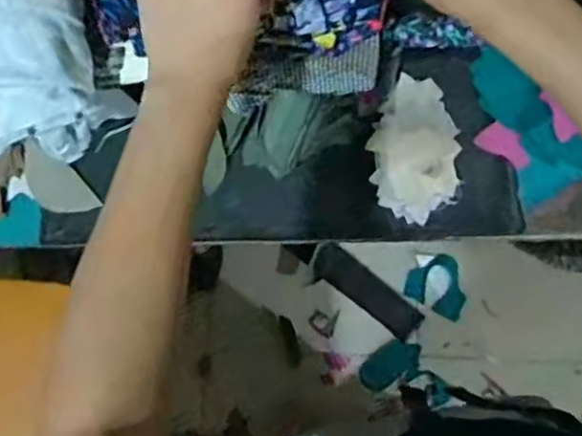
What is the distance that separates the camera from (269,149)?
784 millimetres

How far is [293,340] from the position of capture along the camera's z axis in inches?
55.41

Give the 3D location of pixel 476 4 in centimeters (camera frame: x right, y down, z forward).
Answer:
(10.3, -11.8, 37.9)

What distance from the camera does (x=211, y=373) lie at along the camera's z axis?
1412 millimetres

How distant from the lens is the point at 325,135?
80.2cm

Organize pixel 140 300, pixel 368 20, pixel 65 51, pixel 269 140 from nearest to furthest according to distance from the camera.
pixel 140 300 < pixel 368 20 < pixel 65 51 < pixel 269 140

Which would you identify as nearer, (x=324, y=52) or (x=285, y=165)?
(x=324, y=52)

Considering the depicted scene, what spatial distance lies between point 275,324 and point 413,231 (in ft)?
2.235

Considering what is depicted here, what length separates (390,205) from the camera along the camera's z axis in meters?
0.777

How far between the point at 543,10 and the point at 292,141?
17.12 inches

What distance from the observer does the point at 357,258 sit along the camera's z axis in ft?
4.612

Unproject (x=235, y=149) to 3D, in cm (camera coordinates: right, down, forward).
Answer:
(-6.4, -7.8, 79.5)

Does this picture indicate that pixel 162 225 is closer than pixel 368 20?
Yes

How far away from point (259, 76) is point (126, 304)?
0.250 meters

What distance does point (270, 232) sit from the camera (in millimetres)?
800

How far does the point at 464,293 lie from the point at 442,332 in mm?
91

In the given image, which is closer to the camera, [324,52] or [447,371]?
[324,52]

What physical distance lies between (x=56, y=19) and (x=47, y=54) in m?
0.030

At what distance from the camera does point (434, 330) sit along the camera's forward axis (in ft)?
4.581

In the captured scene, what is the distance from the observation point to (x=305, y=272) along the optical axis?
1410 millimetres

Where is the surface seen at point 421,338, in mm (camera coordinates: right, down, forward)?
(260, 240, 1393)

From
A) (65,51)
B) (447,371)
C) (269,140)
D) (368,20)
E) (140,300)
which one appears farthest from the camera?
(447,371)

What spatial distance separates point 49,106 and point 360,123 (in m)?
0.400
